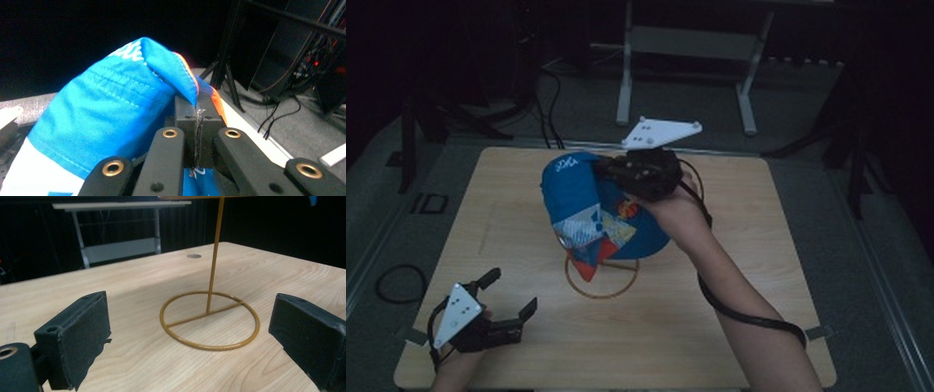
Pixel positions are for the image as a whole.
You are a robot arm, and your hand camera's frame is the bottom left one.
(1) How far does the camera sit from the spot at pixel (x=229, y=217)? Report lengths in cm.
Solution: Looks like 155.4 centimetres.
(2) Distance from the spot at pixel (x=317, y=283) to the spot at pixel (x=202, y=318)? Report lengths in cm.
Solution: That's roughly 30.8 centimetres.
(3) Compute the depth of the spot at pixel (x=323, y=344) in camera coordinates. Report lengths in cm.
Solution: It's roughly 6.4 centimetres from the lens.
(4) Find the distance between the spot at pixel (x=154, y=369) and the camera. Report lengths in cm.
Solution: Its depth is about 20.3 centimetres.
(5) In this picture, how far from the camera is the spot at pixel (x=317, y=283)? Report lengths in cm.
Solution: About 39.8 centimetres from the camera.
(6) Is the spot at pixel (x=202, y=318) or the spot at pixel (x=289, y=367) the nearer one?
Solution: Going with the spot at pixel (x=289, y=367).
(7) What's the distance to the spot at pixel (x=83, y=294) from the camera position? Report lengths in cm.
Solution: The spot at pixel (x=83, y=294) sits about 36.7 centimetres away.
